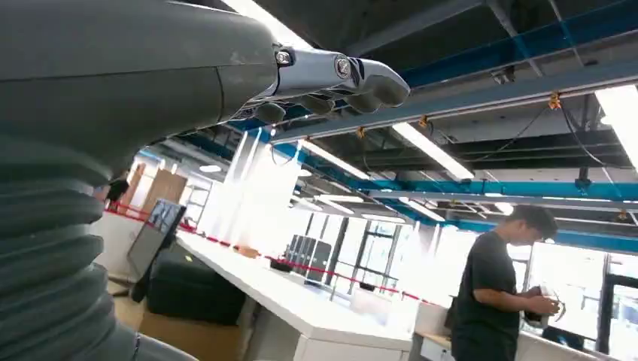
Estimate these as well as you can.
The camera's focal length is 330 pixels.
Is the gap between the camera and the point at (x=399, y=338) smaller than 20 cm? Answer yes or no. No.
